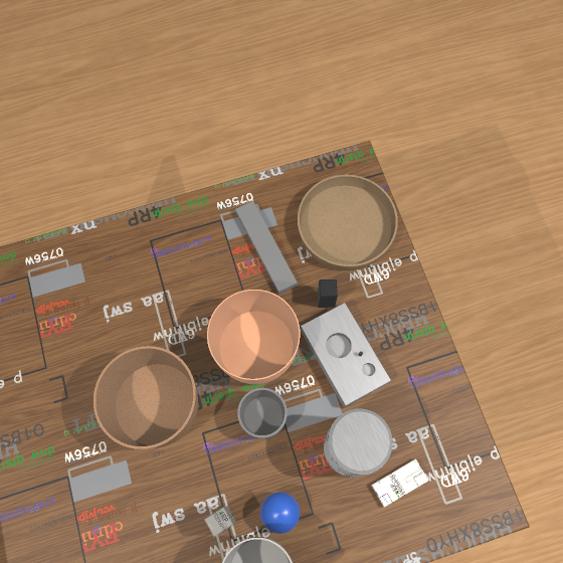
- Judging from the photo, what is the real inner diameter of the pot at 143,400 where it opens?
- 120 mm
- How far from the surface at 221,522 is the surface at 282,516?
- 72 mm
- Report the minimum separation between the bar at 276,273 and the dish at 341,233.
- 34 mm
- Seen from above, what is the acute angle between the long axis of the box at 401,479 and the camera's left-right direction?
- 29°
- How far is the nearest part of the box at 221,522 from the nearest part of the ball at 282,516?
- 32 mm
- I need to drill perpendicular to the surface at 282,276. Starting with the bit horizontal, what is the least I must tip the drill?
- 90°
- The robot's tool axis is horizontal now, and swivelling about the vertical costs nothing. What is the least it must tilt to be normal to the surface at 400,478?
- 90°
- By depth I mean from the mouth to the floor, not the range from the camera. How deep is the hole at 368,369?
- 8 mm
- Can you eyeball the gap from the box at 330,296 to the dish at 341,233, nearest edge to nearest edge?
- 29 mm
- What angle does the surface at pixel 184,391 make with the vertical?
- 90°
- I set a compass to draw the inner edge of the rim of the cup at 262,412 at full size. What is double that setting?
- 57 mm
